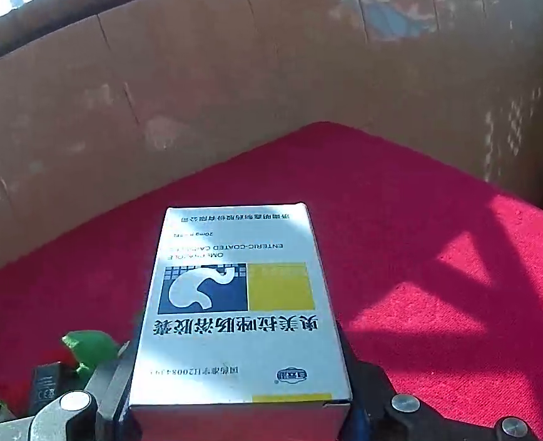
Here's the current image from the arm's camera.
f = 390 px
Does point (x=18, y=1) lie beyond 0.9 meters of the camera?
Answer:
No.
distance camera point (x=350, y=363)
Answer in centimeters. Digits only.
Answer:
9.4
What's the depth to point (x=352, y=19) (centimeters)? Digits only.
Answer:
54.8
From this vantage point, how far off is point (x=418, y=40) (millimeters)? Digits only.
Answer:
630
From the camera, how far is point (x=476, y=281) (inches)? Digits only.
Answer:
9.8
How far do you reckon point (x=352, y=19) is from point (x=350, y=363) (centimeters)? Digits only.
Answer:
59.0
